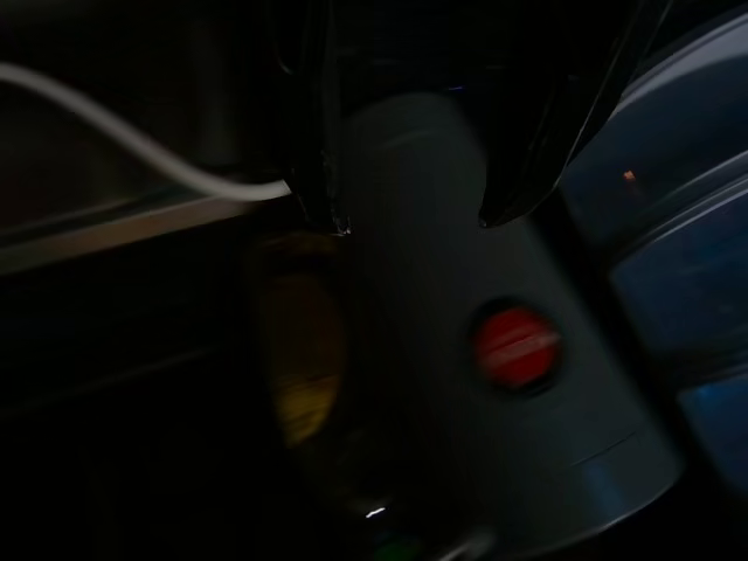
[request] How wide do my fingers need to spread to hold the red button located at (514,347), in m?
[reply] roughly 0.043 m
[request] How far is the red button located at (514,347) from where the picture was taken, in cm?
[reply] The red button located at (514,347) sits about 21.2 cm away.
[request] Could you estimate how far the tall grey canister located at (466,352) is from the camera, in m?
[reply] About 0.215 m.
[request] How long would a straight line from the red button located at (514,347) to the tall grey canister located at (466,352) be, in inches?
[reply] Best guess: 0.9 in.
